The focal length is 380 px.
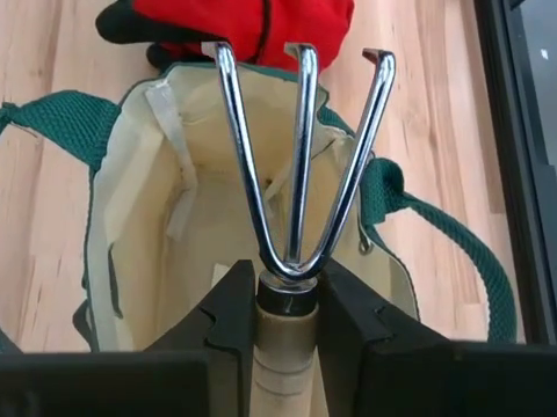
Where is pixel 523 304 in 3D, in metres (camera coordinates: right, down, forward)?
(0.204, 0.080, 0.331)

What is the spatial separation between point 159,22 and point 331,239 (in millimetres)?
210

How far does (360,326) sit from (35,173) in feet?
0.873

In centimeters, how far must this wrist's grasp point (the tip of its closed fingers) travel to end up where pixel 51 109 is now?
9.7

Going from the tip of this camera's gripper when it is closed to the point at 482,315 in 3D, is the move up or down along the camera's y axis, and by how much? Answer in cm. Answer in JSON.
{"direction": "down", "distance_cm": 6.9}

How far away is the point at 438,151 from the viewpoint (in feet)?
1.138

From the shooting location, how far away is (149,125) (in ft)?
0.507

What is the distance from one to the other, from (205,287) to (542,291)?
0.890 feet

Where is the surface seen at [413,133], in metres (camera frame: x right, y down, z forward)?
(0.119, -0.066, 0.344)

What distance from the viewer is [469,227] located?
338mm

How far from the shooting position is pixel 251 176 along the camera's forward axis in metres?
0.093

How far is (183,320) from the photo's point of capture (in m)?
0.065

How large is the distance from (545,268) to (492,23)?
23.6cm

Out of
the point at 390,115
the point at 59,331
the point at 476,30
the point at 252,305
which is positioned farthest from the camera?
the point at 476,30

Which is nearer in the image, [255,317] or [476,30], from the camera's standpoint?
[255,317]

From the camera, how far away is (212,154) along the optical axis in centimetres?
23.5

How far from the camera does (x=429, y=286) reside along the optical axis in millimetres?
314

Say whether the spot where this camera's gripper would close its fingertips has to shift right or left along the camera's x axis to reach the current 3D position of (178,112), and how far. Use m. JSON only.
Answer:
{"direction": "left", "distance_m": 0.045}

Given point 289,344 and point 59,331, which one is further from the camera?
point 59,331

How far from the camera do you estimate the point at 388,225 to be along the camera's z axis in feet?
1.038

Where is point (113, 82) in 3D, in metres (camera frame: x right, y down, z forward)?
(-0.129, -0.098, 0.280)

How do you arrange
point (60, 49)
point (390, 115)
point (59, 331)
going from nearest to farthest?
point (59, 331) < point (60, 49) < point (390, 115)

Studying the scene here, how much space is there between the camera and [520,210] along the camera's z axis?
1.122ft

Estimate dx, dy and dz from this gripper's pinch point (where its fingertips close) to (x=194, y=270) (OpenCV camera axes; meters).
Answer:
(-0.060, 0.025, 0.151)

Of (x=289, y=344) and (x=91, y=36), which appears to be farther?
(x=91, y=36)

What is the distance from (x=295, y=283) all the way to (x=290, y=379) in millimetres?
27
